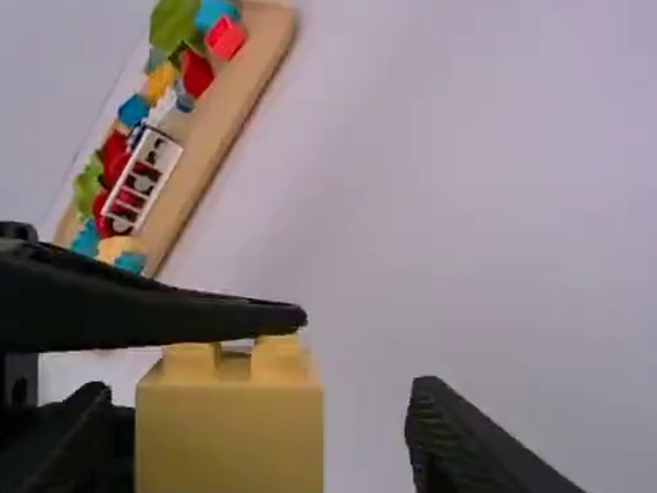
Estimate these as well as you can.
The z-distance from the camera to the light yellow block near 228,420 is 8.2 centimeters.
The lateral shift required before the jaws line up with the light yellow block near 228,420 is 0.5 centimeters left.
